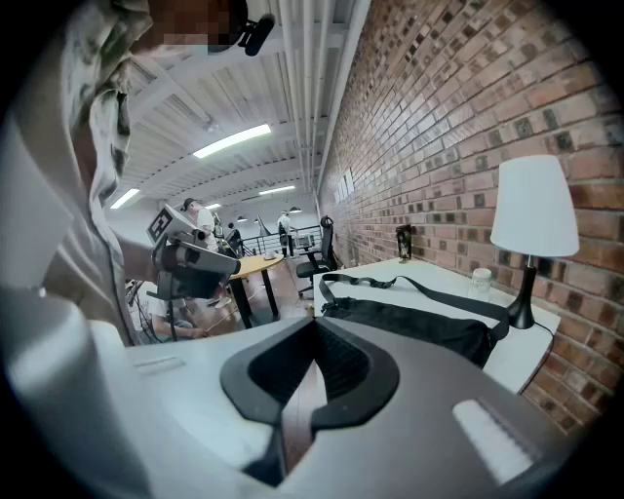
1. how far behind the point at (199,140), depth-wise, is the point at (252,176)? Answer in a sentence.
From the camera, the point at (252,176) is more distant than the point at (199,140) by 214 cm.
2. Find the depth of the bag at (409,327). Answer in a sentence.
The bag at (409,327) appears at a camera distance of 25 cm.
3. the point at (337,228) vs the point at (277,211), which is further away
Answer in a sentence.
Of the point at (337,228) and the point at (277,211), the one with the larger depth is the point at (277,211).
4. Tell me the distance between the camera and the point at (227,141). Answer in a sentence.
Measured from the camera, the point at (227,141) is 163 cm away.
5. Compute the depth difference, the point at (220,172) minus the point at (364,206). Answer in a sentence.
The distance from the camera to the point at (220,172) minus the distance to the point at (364,206) comes out to 235 cm.
